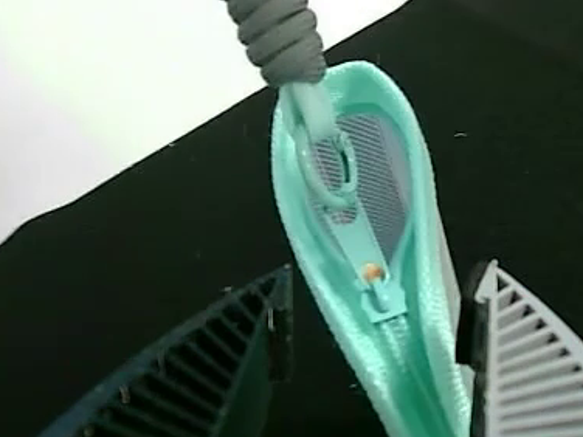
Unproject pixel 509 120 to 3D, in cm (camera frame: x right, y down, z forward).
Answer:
(14.4, -6.5, 45.5)

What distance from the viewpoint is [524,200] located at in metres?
0.408

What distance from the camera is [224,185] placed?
0.504 m

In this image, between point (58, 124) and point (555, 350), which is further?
point (58, 124)

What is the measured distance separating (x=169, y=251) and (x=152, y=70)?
20.3 centimetres

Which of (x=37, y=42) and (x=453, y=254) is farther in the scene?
(x=37, y=42)

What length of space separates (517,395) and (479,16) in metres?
0.492

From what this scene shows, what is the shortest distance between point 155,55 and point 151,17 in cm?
3.2

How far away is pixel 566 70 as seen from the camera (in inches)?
18.41

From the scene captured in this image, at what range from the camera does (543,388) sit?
9.7 centimetres

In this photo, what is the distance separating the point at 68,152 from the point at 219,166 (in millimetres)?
174

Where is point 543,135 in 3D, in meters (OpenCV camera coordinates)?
(0.160, -0.052, 0.437)

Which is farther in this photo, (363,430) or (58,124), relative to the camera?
(58,124)

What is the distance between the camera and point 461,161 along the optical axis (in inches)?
17.48

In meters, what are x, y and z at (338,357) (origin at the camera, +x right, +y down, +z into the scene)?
(0.026, 0.075, 0.384)

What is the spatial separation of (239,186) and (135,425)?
0.406m

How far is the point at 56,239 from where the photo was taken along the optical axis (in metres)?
0.526

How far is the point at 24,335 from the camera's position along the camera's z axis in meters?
0.472

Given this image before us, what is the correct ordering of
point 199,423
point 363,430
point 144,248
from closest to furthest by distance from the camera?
1. point 199,423
2. point 363,430
3. point 144,248

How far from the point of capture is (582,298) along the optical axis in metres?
0.358

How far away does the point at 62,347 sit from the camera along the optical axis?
17.90 inches

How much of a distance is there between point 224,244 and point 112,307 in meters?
0.080

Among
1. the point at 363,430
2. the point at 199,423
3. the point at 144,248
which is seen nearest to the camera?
the point at 199,423
